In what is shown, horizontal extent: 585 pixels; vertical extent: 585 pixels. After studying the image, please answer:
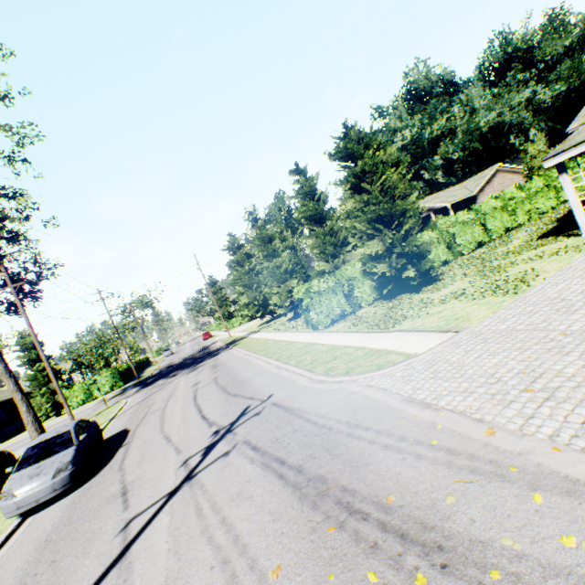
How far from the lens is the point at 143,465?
27.5ft

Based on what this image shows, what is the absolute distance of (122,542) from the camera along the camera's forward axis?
524cm

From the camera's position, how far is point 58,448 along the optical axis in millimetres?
9586

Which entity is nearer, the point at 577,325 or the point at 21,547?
the point at 577,325

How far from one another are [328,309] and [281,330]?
863 cm

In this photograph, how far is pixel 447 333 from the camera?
805 centimetres

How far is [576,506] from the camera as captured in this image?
2736 millimetres

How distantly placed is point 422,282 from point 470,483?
50.5ft

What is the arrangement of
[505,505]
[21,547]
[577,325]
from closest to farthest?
[505,505]
[577,325]
[21,547]

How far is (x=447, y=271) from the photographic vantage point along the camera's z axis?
17750mm

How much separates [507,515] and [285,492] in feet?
9.87

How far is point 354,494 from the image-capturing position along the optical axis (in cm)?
403

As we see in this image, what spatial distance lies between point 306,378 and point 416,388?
14.2 ft

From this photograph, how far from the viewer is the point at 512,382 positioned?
15.9ft

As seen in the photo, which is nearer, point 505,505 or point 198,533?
point 505,505

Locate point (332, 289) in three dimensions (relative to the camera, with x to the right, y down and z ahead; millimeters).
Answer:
(2468, -199, 18156)

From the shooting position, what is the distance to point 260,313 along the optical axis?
35.1 metres

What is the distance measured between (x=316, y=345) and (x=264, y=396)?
404cm

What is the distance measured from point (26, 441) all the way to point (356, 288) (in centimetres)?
3000

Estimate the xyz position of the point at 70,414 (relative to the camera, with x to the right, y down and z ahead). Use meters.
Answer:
(-11.96, 6.58, 15.78)

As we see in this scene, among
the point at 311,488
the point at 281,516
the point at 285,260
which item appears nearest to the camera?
the point at 281,516

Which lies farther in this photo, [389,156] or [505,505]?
[389,156]

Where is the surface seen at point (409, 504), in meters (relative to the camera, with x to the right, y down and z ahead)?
(1.40, 2.54, 3.51)
